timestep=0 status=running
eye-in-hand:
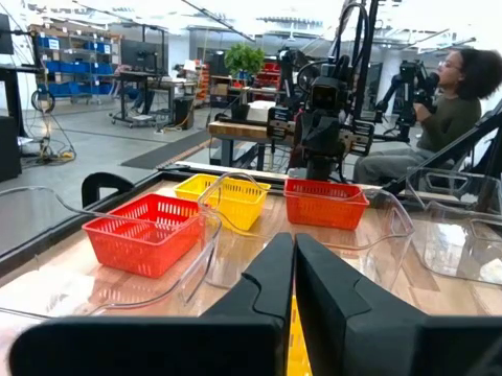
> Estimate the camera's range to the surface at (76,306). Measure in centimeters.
38.0 centimetres
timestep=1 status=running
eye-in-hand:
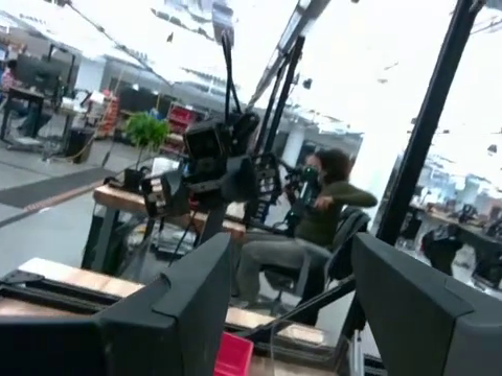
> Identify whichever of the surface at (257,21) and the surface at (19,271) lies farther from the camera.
the surface at (257,21)
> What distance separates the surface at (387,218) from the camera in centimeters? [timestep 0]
69.3 centimetres
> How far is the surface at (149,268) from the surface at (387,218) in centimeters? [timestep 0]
48.7 centimetres
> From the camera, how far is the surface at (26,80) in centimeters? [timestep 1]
553.0 centimetres
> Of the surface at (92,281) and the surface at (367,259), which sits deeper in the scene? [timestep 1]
the surface at (92,281)
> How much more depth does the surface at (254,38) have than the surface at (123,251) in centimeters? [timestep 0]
446.2 centimetres
